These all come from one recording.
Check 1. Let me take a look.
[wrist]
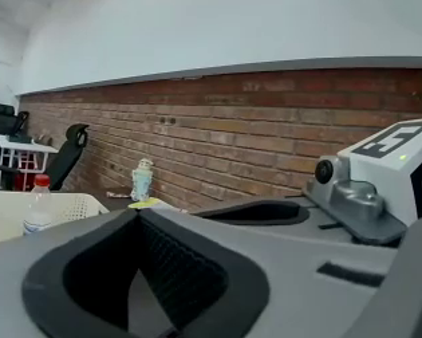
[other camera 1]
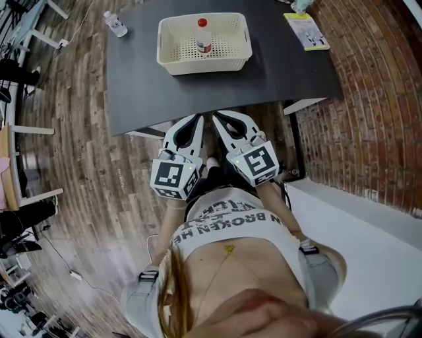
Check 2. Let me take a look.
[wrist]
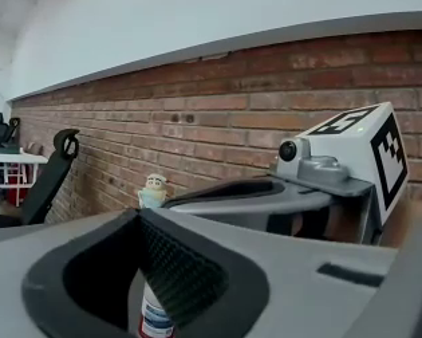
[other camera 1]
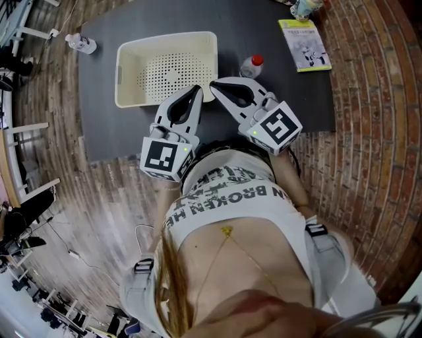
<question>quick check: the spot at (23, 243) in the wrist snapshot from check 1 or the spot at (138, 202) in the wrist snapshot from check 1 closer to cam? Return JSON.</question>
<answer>{"answer": "spot at (23, 243) in the wrist snapshot from check 1"}</answer>
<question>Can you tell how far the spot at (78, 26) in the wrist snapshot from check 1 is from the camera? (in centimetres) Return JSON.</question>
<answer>{"answer_cm": 136.4}</answer>
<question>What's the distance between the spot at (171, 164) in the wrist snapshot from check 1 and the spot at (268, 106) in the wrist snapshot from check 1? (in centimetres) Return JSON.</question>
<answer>{"answer_cm": 54.5}</answer>
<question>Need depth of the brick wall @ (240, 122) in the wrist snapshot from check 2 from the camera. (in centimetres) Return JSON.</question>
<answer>{"answer_cm": 69.0}</answer>
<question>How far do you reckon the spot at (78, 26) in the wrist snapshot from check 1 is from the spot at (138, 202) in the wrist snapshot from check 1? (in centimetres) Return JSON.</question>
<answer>{"answer_cm": 184.2}</answer>
